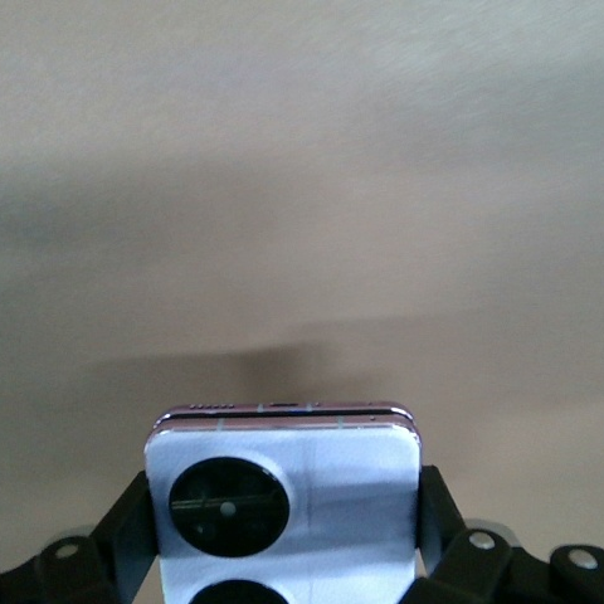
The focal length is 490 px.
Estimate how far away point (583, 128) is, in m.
0.18
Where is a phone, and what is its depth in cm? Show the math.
Pixel: (283, 505)
Edge pixels: (154, 503), (417, 503)
Apparent span = 417 − 154 = 263 px
Physical span ≈ 7.0 cm
Depth = focal length × physical span ÷ apparent span = 490 × 7.0 ÷ 263 = 13.0 cm
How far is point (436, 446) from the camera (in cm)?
22.8
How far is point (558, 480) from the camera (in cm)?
24.3
